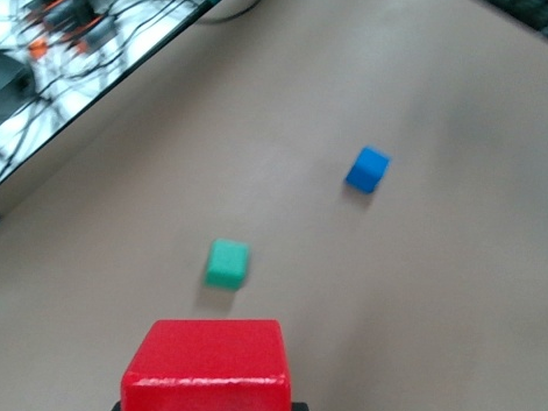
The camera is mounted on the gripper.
the blue block at (370, 165)_width: 4.8 centimetres.
the blue block at (370, 165) len: 6.9 centimetres.
range to the blue block at (370, 165): 75.2 centimetres.
